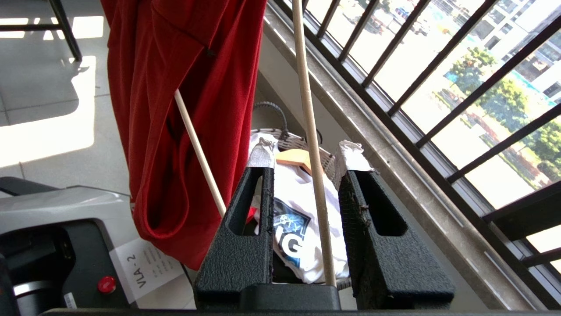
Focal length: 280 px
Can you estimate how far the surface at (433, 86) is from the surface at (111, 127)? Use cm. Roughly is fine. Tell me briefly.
About 101 cm.
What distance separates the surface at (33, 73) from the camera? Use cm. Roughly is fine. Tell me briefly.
97 cm from the camera.
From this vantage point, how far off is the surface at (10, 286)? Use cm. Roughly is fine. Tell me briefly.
32 cm or so.
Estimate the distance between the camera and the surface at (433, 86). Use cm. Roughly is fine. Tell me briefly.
Depth: 77 cm.
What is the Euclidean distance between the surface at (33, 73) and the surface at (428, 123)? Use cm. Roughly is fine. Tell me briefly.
Around 132 cm, point to point.
